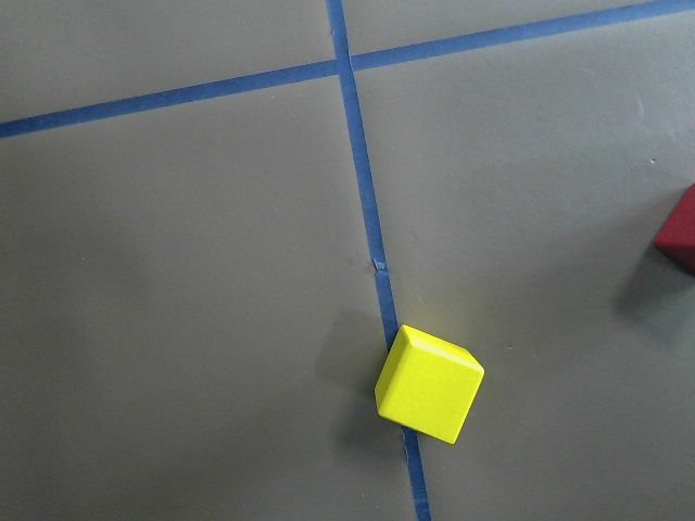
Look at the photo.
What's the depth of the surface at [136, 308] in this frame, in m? approximately 0.343 m
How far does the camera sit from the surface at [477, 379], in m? approximately 0.295 m
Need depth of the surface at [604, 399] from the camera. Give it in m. approximately 0.345 m
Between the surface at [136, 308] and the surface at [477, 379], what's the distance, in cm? approximately 22.7 cm
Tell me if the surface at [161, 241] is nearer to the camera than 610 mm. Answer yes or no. yes
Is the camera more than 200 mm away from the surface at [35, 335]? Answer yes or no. yes
